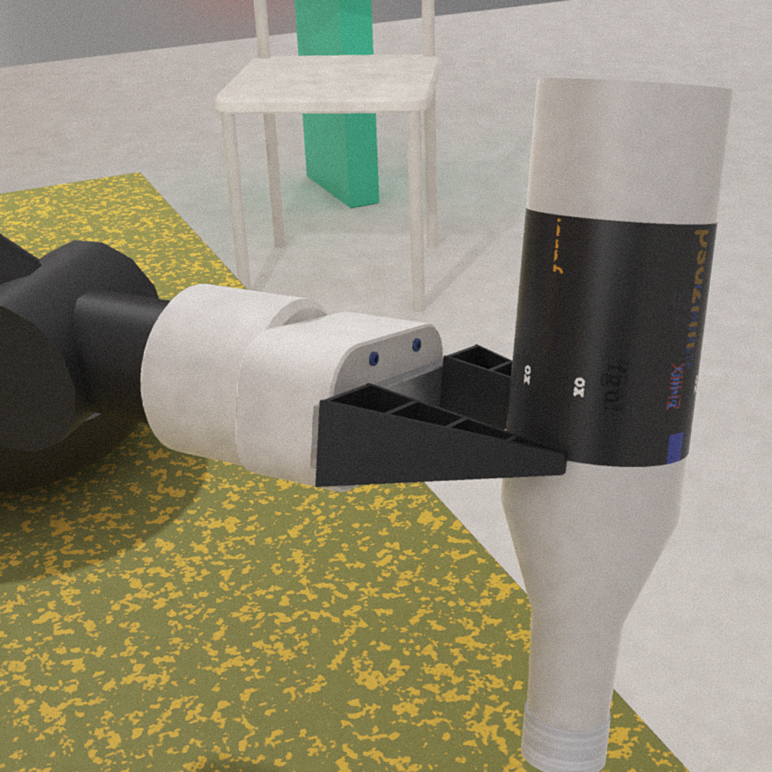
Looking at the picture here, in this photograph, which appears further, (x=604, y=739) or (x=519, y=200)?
(x=519, y=200)

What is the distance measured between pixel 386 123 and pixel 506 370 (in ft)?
11.657

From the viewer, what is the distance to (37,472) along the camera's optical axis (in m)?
0.654

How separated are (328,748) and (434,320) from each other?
1984 mm

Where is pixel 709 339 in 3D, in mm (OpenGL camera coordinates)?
(649, 94, -2333)

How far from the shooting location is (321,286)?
8.706 feet

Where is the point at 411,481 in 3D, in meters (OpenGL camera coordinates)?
(0.008, -0.030, -0.365)

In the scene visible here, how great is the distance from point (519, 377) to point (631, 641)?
1235 millimetres

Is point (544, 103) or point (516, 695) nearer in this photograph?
point (544, 103)

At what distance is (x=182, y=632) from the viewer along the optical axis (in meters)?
0.576

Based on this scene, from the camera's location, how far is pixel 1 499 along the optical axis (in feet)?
2.270

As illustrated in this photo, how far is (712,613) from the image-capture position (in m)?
1.575

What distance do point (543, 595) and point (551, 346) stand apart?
0.086 m

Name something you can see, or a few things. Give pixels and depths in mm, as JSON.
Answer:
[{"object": "bottle", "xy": [606, 375], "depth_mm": 353}]

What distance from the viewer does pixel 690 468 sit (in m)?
1.902

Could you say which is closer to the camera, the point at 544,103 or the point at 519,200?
the point at 544,103

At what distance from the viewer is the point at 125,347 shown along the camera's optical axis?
0.445 meters

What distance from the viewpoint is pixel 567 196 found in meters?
0.349
